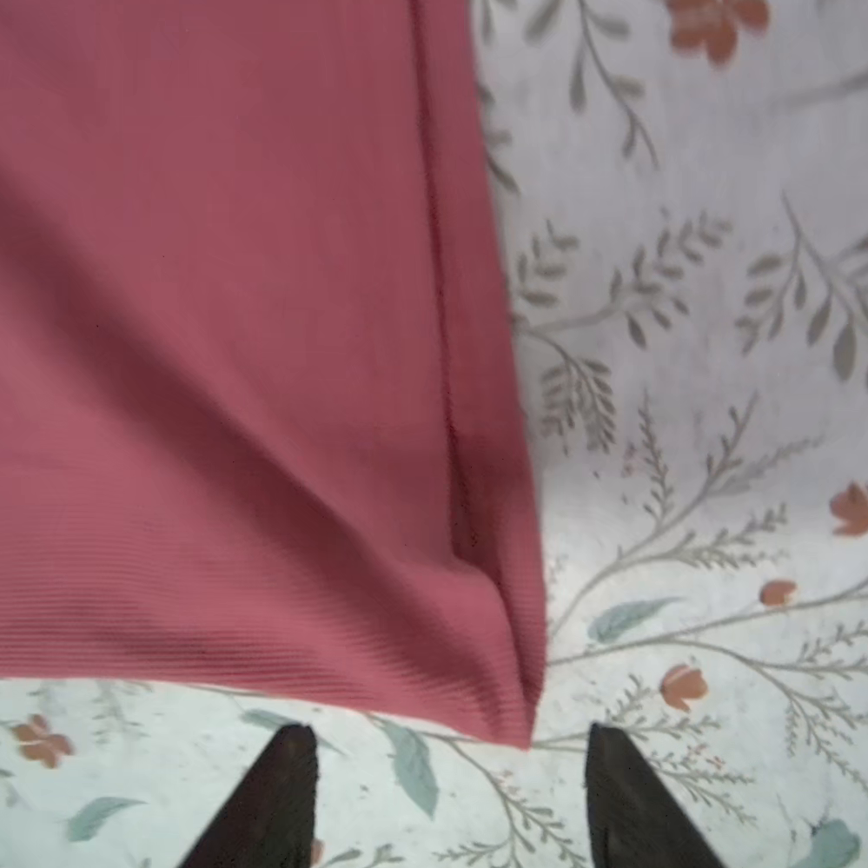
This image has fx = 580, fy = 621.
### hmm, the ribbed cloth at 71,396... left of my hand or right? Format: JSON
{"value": "left"}

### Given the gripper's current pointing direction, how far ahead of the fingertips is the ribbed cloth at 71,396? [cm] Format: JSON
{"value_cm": 6.7}

